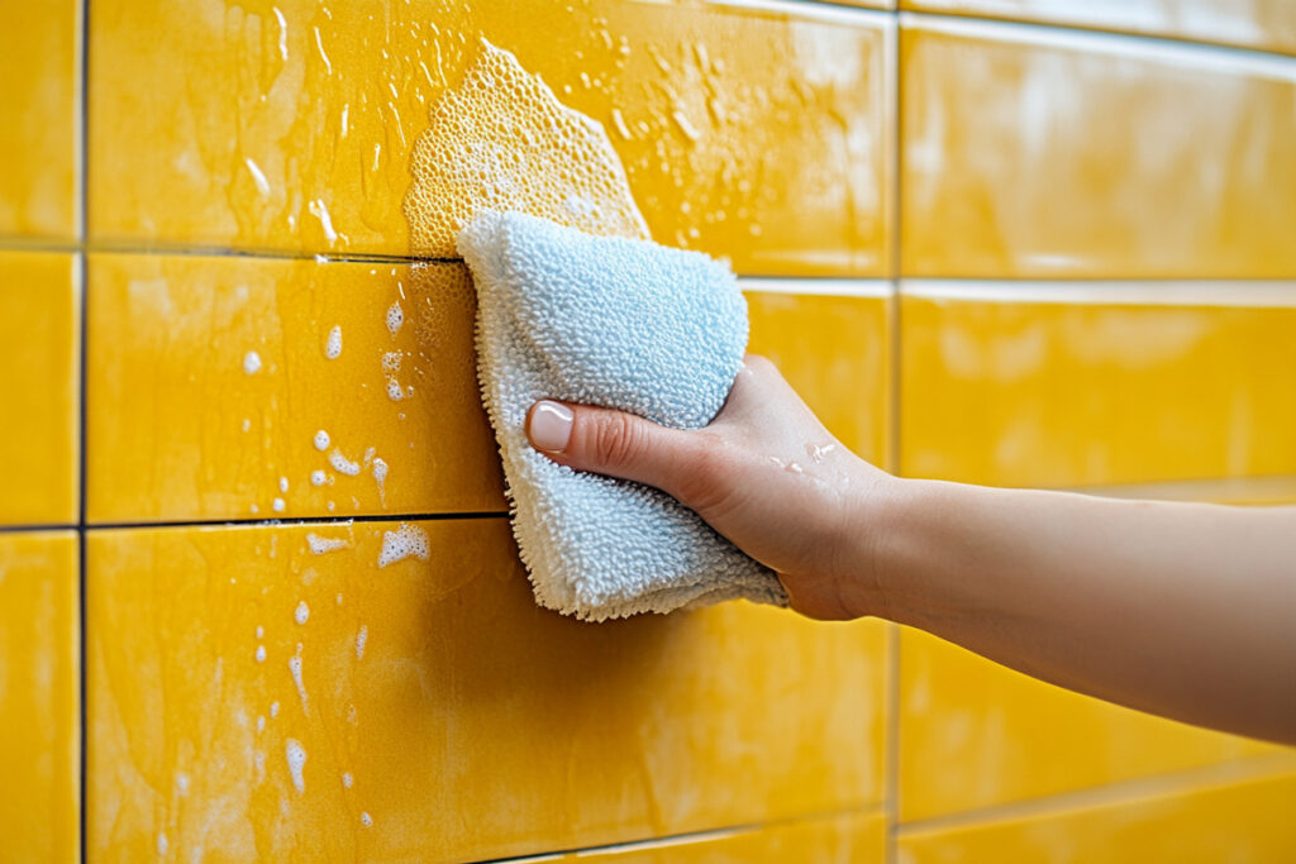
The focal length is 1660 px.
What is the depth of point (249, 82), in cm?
60.6
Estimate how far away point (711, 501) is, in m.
0.597
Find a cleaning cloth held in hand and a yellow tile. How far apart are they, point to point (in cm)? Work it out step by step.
Cleaning cloth held in hand: at (623, 364), depth ≈ 59.7 cm
Yellow tile: at (289, 394), depth ≈ 61.4 cm
Difference in the image plane ≈ 12.4 cm
Depth difference = 61.4 - 59.7 = 1.7 cm
Distance = √(difference in the image plane² + depth difference²) = √(12.4² + 1.7²) = 12.5 cm
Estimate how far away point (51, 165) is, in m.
0.585
